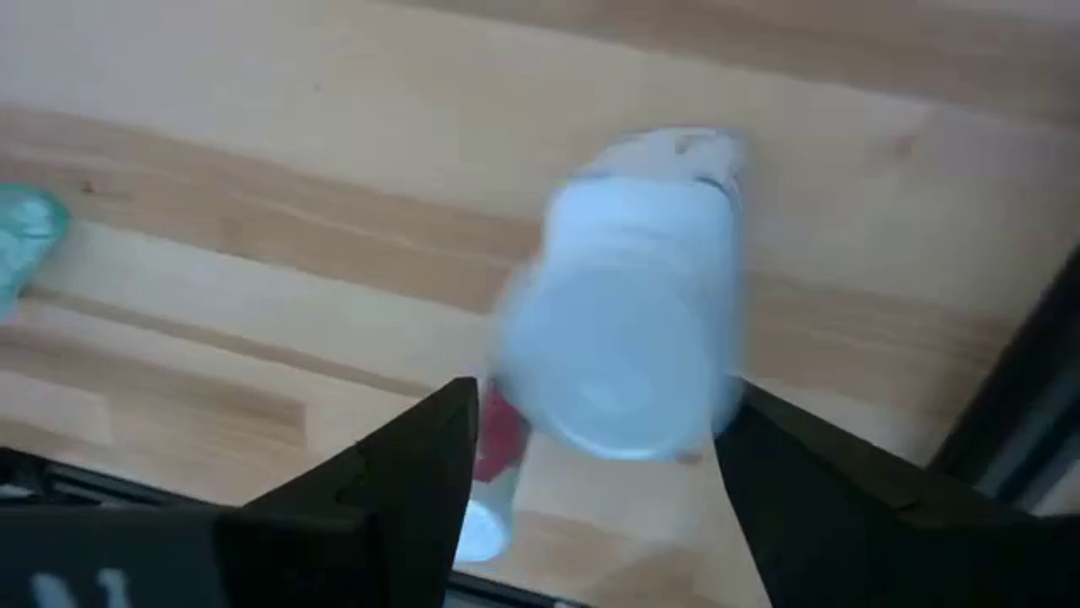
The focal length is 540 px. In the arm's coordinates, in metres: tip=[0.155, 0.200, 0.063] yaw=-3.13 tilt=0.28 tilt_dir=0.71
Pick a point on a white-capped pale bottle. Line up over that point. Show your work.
White-capped pale bottle: at (628, 347)
Spot straight below the gripper: (597, 399)
Gap right in the picture ≈ 0.005 m
Gap up in the picture ≈ 0.020 m
Picture right, in the arm's axes = (cos(yaw), sin(yaw)) = (cos(-3.13), sin(-3.13)) = (-1.000, -0.012)
Picture up, in the arm's axes = (-sin(yaw), cos(yaw)) = (0.012, -1.000)
Move = gap right × picture right + gap up × picture up = 0.005 × (-1.000, -0.012) + 0.020 × (0.012, -1.000) = (-0.005, -0.020) m
Goal = tip + move = (0.155, 0.200) + (-0.005, -0.020) = (0.150, 0.180) m
Length of the move = √((-0.005)² + (-0.020)²) = 0.021 m
Lined up already (within 0.02 m)? 0.021 ≥ 0.02, so no
